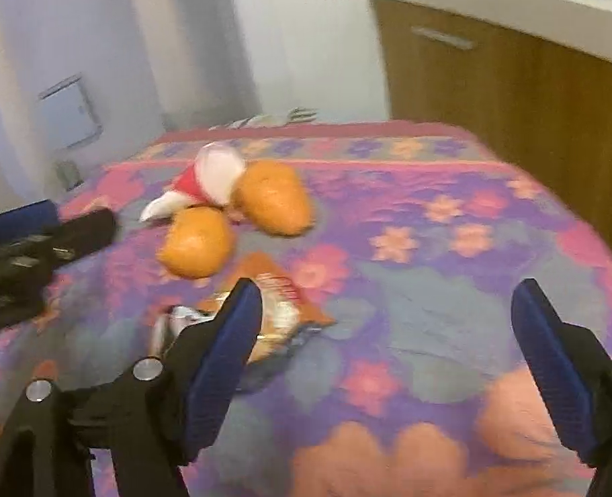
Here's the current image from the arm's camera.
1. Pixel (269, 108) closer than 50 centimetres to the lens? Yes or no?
no
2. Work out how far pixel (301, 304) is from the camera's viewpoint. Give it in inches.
Depth: 9.3 inches.
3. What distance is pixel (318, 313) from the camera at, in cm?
It's about 23.5 centimetres away.
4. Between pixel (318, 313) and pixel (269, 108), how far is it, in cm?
It's about 57.6 centimetres.
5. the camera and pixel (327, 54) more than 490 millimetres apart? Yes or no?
yes
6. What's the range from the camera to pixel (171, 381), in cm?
That's 8.2 centimetres.
